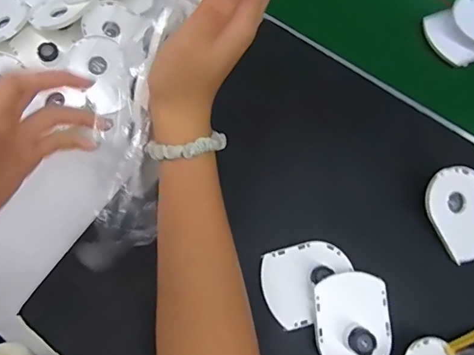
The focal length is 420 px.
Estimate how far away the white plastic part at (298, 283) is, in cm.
34.5
